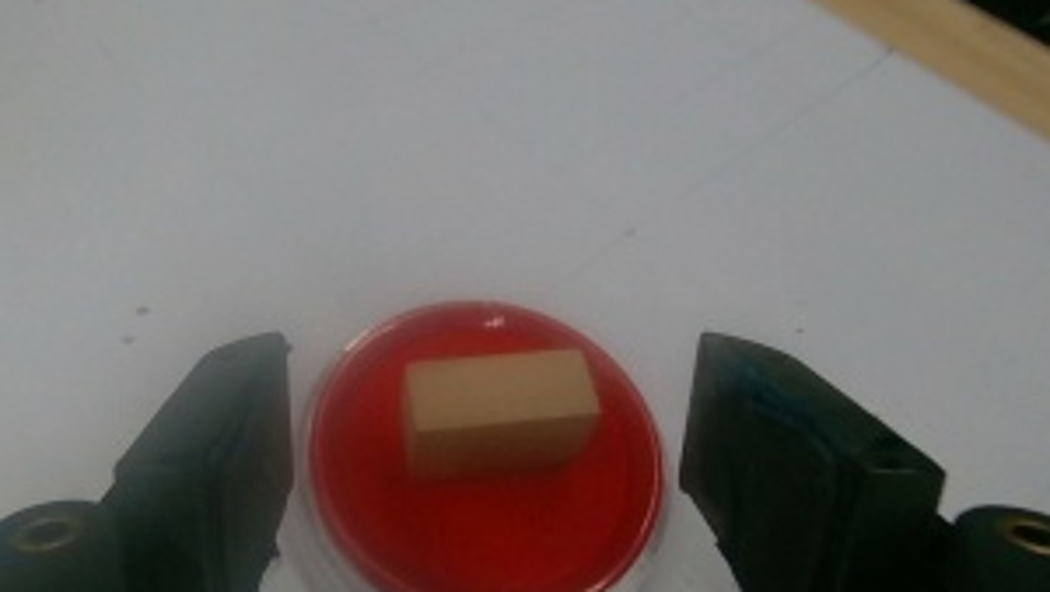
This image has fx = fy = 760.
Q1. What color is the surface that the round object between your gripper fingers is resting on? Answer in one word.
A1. White

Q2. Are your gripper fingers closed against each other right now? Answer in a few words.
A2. No, they're open.

Q3. What's the biggest dimension of the tan block seen at (498, 408), in millimeters? Number only.
A3. 37

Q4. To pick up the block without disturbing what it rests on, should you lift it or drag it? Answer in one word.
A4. Lift

